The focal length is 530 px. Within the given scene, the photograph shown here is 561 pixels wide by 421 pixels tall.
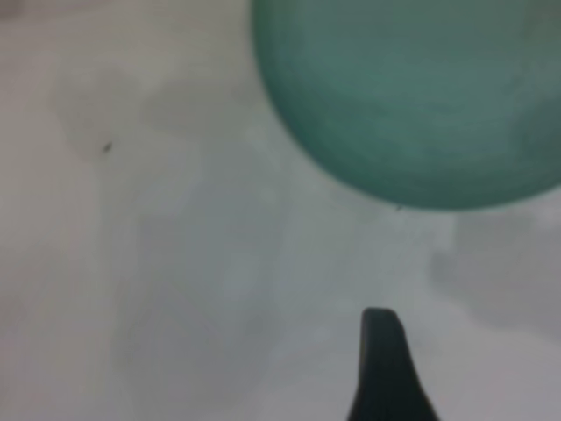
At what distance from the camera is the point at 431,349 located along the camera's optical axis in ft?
0.924

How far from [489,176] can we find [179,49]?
19.1cm

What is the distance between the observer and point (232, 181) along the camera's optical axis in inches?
12.45

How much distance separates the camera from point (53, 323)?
1.239ft

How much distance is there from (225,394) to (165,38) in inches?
8.69

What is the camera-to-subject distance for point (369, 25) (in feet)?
0.896

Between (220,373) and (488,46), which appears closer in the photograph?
(488,46)

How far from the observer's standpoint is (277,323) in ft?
1.028

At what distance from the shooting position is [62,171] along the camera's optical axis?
0.361 metres

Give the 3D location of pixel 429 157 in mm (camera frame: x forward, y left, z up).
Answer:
(267, -77, 29)

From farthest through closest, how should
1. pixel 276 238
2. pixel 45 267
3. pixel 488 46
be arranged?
pixel 45 267, pixel 276 238, pixel 488 46

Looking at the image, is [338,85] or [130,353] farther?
[130,353]

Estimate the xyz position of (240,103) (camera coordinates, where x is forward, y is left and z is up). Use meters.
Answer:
(0.310, 0.020, 0.065)

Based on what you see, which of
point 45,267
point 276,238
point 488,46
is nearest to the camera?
point 488,46

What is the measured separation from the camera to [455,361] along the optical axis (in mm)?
278

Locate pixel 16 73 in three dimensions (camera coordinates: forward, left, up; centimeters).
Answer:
(36.8, 17.8, 9.7)

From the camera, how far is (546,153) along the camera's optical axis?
0.248 m

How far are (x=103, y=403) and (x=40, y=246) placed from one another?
0.383ft

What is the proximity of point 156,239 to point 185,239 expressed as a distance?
0.070ft

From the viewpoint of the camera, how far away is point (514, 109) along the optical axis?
25.2cm

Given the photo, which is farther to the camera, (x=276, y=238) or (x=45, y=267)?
(x=45, y=267)

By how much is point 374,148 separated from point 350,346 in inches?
4.35
